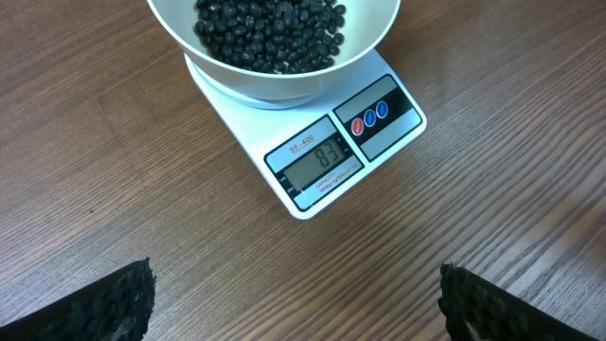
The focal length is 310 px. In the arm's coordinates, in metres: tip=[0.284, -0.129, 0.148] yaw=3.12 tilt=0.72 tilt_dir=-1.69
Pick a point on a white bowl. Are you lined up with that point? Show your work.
White bowl: pixel (371, 14)
Spot straight below the gripper: (285, 263)
Offset right in the picture: about 0.057 m
Offset up in the picture: about 0.181 m
Picture right, in the arm's axes = (cos(yaw), sin(yaw)) = (cos(3.12), sin(3.12)) = (-1.000, 0.022)
Picture up, in the arm's axes = (-sin(yaw), cos(yaw)) = (-0.022, -1.000)
Move = offset right * picture right + offset up * picture up = 0.057 * (-1.000, 0.022) + 0.181 * (-0.022, -1.000) = (-0.061, -0.180) m
Target = tip + move = (0.284, -0.129) + (-0.061, -0.180) = (0.223, -0.309) m
Length of the move = sqrt((-0.061)^2 + (-0.180)^2) = 0.190 m
Lined up (within 0.02 m)? 0.190 >= 0.02, so no
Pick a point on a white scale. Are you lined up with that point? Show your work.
White scale: pixel (318, 143)
Spot straight below the gripper: (285, 263)
Offset right in the picture: about 0.024 m
Offset up in the picture: about 0.097 m
Picture right, in the arm's axes = (cos(yaw), sin(yaw)) = (cos(3.12), sin(3.12)) = (-1.000, 0.022)
Picture up, in the arm's axes = (-sin(yaw), cos(yaw)) = (-0.022, -1.000)
Move = offset right * picture right + offset up * picture up = 0.024 * (-1.000, 0.022) + 0.097 * (-0.022, -1.000) = (-0.026, -0.096) m
Target = tip + move = (0.284, -0.129) + (-0.026, -0.096) = (0.258, -0.225) m
Length of the move = sqrt((-0.026)^2 + (-0.096)^2) = 0.099 m
Lined up (within 0.02 m)? 0.099 >= 0.02, so no
